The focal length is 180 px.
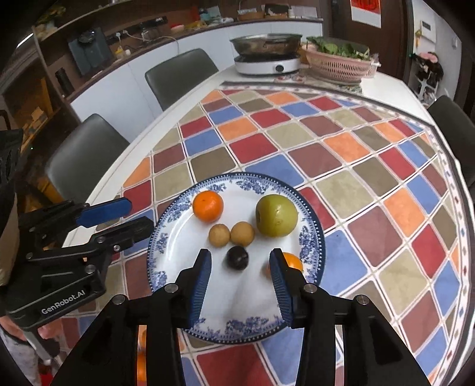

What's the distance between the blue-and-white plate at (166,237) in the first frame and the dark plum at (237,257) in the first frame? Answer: About 10.6cm
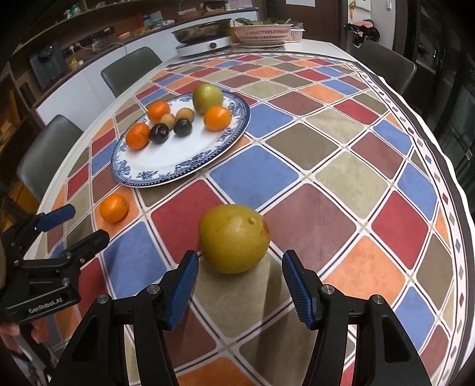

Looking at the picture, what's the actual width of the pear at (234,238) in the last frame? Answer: About 4.6cm
